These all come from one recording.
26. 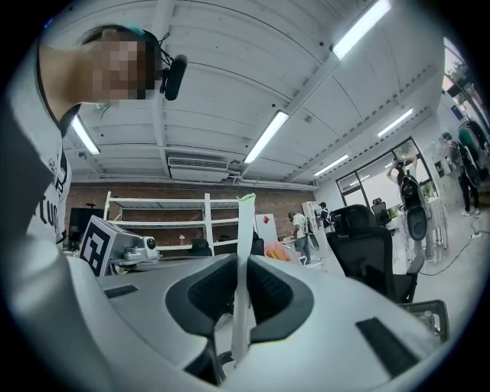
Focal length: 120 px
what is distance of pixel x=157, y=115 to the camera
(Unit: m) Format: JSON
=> {"estimate_m": 1.07}
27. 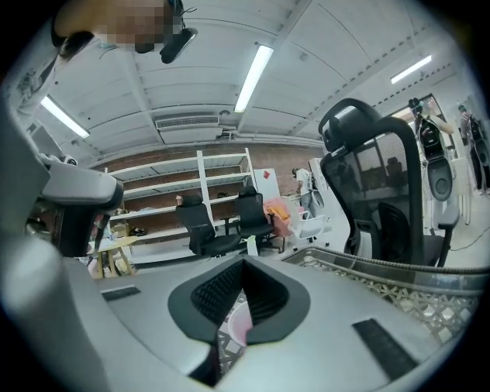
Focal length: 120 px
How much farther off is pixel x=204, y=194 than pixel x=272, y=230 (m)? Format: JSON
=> {"estimate_m": 0.41}
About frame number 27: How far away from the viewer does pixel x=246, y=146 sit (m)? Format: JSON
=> {"estimate_m": 2.86}
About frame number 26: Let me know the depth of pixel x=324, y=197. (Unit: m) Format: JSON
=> {"estimate_m": 3.97}
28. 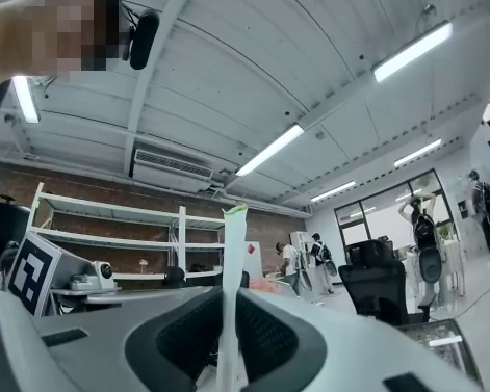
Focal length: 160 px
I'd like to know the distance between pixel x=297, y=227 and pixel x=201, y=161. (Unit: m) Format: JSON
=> {"estimate_m": 3.67}
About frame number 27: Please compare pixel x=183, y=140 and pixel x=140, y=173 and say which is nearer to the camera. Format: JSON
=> {"estimate": "pixel x=140, y=173"}
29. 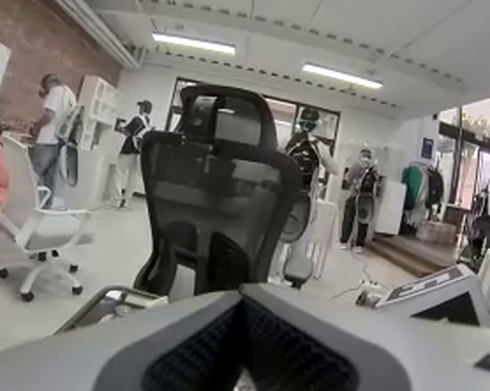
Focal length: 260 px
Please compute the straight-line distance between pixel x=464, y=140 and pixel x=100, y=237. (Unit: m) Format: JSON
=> {"estimate_m": 5.66}
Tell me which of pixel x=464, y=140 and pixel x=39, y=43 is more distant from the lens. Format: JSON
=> {"estimate": "pixel x=464, y=140"}
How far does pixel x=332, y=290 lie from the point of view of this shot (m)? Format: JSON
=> {"estimate_m": 2.27}
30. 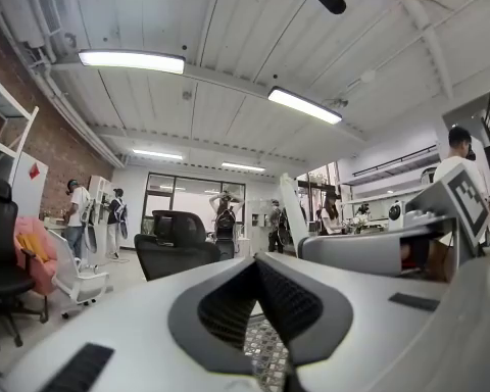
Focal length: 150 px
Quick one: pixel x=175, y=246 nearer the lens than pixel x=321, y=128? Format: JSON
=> {"estimate": true}
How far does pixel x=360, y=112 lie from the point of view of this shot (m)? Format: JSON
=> {"estimate_m": 1.91}
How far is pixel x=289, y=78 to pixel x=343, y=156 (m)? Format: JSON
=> {"estimate_m": 2.96}
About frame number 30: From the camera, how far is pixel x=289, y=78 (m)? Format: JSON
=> {"estimate_m": 1.51}
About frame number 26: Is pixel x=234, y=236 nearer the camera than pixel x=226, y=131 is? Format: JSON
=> {"estimate": false}
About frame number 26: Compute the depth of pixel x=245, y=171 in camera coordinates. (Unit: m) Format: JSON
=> {"estimate_m": 2.73}
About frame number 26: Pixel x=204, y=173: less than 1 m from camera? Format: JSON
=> {"estimate": false}
